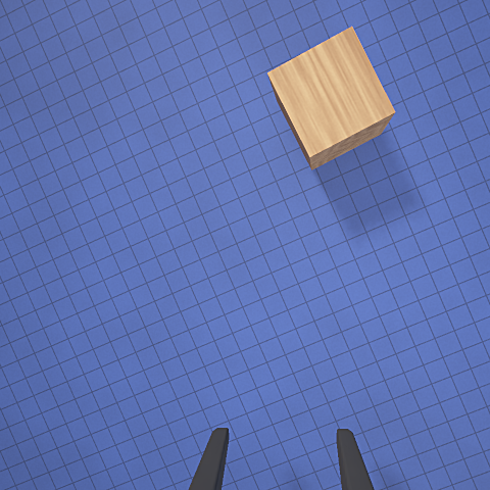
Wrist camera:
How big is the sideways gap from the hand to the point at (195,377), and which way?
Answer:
38 mm left
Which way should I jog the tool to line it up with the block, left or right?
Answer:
right
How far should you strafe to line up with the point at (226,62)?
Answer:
23 mm left
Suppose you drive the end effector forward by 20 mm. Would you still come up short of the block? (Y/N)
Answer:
Y
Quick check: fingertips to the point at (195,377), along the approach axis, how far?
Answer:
approx. 39 mm
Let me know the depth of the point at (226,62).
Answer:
approx. 164 mm
